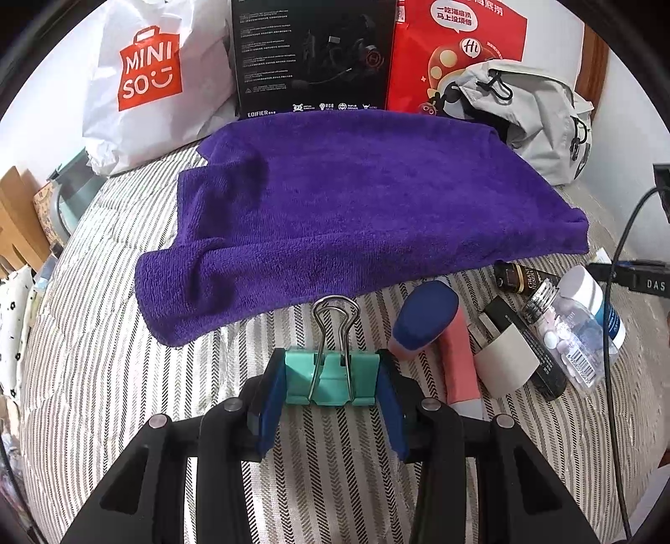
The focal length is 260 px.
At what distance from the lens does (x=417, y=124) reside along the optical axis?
251 millimetres

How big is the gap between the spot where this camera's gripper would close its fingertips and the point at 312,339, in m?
0.013

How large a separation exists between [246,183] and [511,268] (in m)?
0.209

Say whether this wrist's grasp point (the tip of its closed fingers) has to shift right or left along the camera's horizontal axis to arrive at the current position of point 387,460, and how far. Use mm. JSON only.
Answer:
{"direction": "right", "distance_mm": 26}

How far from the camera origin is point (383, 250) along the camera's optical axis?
0.414 feet

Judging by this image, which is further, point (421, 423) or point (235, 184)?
point (235, 184)

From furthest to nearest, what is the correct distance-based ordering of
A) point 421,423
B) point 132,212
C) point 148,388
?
point 132,212, point 148,388, point 421,423

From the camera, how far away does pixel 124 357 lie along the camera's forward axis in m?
0.120

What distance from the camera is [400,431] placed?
68 millimetres

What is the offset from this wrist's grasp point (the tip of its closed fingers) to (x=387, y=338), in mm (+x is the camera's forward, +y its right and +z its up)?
(3, 30, 9)

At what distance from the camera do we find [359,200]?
0.189 metres

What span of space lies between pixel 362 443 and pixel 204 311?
102 millimetres

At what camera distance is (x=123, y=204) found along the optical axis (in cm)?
21.0

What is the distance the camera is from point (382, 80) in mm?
268

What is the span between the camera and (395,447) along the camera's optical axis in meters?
0.069

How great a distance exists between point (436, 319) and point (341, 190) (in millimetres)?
137

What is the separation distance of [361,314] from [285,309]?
1.66 inches

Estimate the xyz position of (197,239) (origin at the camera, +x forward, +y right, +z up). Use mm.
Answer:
(123, -71, 27)

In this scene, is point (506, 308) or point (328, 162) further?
point (328, 162)

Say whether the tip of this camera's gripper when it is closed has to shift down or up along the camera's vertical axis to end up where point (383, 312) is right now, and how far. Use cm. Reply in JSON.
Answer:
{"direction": "up", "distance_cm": 2.2}

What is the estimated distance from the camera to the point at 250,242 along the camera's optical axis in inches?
6.17

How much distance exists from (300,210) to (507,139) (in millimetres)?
337

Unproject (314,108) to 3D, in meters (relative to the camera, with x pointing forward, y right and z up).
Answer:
(0.298, -0.023, 0.258)

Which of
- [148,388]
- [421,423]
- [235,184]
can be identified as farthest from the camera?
[235,184]

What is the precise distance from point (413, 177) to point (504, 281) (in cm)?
12.6

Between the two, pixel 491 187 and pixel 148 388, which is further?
pixel 491 187

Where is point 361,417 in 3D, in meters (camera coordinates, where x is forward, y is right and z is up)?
(0.110, 0.014, -0.060)
